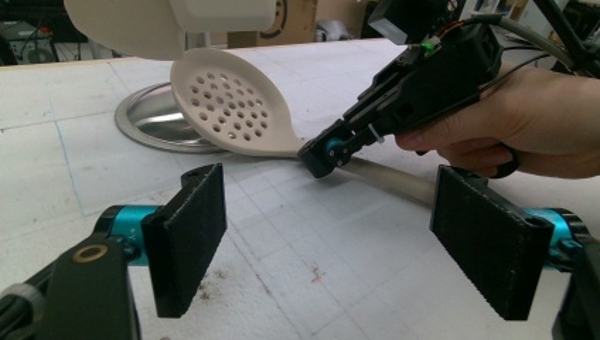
Estimate the camera's range to pixel (442, 109). Reply in plain English. Answer: Pixel (442, 109) is at a depth of 7.1 inches.
Is pixel (534, 244) nearer the camera than pixel (91, 142) is? (yes/no) Answer: yes
Distance from pixel (534, 244) to pixel (235, 170)? Reply in plain English. Answer: Between pixel (235, 170) and pixel (534, 244), the distance is 7.4 inches.
What's the camera depth reading for pixel (319, 269)? Reply in plain English. Answer: The camera's distance to pixel (319, 269) comes out to 6.5 inches.
Pixel (150, 78) further away than pixel (439, 89)? (yes/no) Answer: yes
What distance separates pixel (235, 170) from the camera? Reply in plain English. Answer: Pixel (235, 170) has a depth from the camera of 8.9 inches.
how far is pixel (442, 109) from pixel (319, 269) in real life
Reply in plain English. Answer: The real-world distance between pixel (319, 269) and pixel (442, 109) is approximately 4.6 inches.
